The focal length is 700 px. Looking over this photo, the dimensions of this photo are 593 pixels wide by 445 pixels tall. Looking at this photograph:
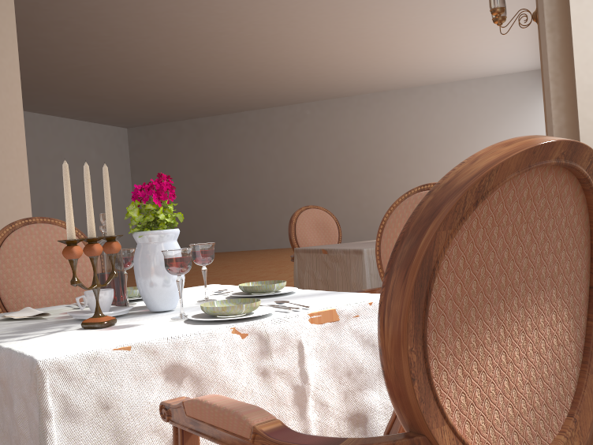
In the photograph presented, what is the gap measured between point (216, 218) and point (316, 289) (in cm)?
1681

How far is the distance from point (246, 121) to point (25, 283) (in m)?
18.2

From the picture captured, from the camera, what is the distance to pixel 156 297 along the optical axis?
4.82ft

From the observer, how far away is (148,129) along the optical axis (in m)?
21.1

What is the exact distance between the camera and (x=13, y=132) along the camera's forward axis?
5.56 metres

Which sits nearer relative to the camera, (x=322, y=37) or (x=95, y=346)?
(x=95, y=346)

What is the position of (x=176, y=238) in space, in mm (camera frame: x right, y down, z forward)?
(-261, 35, 1502)

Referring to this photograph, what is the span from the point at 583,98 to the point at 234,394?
10.5 ft

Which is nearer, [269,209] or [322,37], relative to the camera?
[322,37]

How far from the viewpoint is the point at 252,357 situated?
1.26 metres

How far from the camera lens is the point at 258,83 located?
635 inches

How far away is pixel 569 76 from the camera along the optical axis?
3.98 m

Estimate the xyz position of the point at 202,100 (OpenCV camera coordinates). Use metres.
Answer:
(-2.40, -3.10, 17.71)

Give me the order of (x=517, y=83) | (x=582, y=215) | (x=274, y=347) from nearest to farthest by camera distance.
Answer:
(x=582, y=215)
(x=274, y=347)
(x=517, y=83)

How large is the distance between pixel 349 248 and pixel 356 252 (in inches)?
2.4

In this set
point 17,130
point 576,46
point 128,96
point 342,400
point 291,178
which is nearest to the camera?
point 342,400

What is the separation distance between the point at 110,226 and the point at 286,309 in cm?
39

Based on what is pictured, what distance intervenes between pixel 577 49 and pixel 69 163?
16.6m

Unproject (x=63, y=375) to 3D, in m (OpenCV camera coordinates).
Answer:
(-0.35, 0.23, 1.05)

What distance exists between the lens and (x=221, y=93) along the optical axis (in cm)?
1699

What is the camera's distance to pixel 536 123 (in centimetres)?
1766

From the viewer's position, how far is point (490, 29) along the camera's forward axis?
42.9 ft
